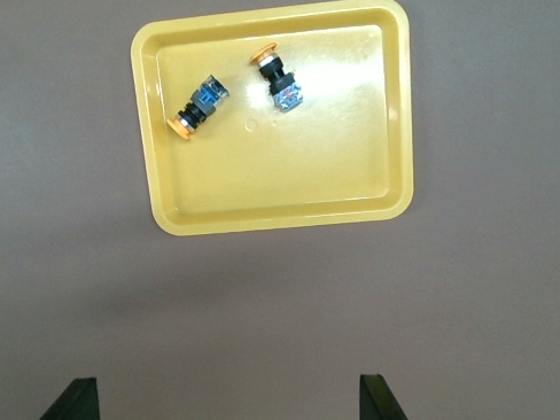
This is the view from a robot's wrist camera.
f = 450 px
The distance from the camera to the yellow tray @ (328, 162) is five hundred seventy-six millimetres.
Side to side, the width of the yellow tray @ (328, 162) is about three hundred thirty-two millimetres.
